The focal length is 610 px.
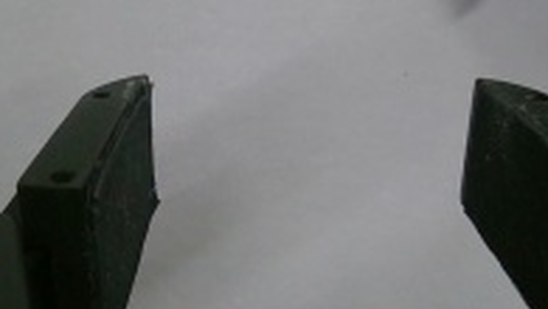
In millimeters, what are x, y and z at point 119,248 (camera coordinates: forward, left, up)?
(83, 21, -13)

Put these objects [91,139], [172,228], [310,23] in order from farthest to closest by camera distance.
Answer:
[310,23]
[172,228]
[91,139]

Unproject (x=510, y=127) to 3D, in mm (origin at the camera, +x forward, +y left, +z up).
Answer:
(91, -35, 4)

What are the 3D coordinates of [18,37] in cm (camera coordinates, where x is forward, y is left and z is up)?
(14.6, 6.3, 2.9)

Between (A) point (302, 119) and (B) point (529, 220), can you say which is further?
(A) point (302, 119)

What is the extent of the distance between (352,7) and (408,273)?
0.250ft

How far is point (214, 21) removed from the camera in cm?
16.2

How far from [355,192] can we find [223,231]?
0.115ft

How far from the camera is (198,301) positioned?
0.446ft

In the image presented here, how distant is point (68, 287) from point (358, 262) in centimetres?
8.7

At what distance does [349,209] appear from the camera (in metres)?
0.152

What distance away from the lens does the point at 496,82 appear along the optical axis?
10.0 centimetres

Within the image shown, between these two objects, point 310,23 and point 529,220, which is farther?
point 310,23

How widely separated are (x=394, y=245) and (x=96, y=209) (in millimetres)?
95

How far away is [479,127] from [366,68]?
72 millimetres

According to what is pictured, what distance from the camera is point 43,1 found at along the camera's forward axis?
15.1 cm

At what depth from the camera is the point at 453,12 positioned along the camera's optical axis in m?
0.184

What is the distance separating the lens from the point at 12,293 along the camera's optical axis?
61mm

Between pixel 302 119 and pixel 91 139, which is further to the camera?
pixel 302 119

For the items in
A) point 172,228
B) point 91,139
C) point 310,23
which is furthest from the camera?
point 310,23

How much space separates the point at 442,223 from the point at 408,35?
0.056m

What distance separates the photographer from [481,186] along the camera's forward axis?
10.0cm

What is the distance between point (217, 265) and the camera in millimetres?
139
